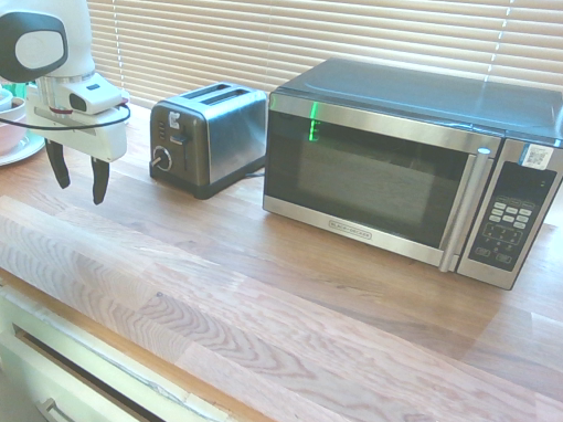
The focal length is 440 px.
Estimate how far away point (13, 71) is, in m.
0.535
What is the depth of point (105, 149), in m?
0.655
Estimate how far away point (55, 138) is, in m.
0.713
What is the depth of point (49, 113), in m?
0.699
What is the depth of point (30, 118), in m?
0.729
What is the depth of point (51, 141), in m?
0.736
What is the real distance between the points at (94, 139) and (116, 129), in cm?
4.0
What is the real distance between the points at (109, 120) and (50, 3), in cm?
16.8
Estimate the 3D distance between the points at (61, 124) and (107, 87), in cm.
10.3
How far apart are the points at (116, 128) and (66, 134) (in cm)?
9.8
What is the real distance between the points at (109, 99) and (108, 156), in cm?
8.3
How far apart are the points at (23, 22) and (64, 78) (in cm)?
10.9
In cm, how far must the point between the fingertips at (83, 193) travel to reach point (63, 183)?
4.2
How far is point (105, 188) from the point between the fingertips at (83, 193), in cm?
5.8
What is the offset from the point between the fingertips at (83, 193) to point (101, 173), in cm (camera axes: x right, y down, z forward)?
4.8, -3.3, -6.1
